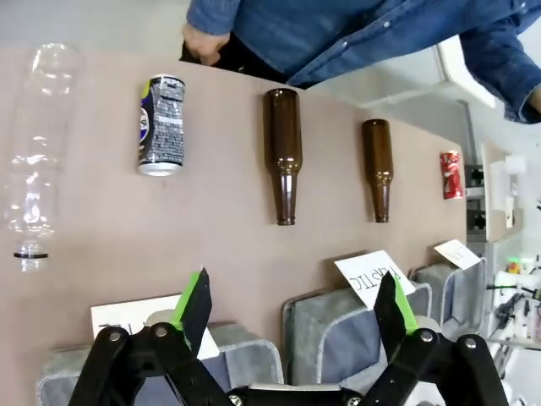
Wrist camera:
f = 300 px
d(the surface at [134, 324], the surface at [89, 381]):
23 cm
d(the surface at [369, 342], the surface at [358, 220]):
23 cm
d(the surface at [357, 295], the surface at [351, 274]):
3 cm
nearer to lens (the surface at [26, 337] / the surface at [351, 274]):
the surface at [26, 337]
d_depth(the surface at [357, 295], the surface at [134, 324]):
13 cm
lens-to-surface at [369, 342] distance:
51 cm
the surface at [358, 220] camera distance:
50 cm
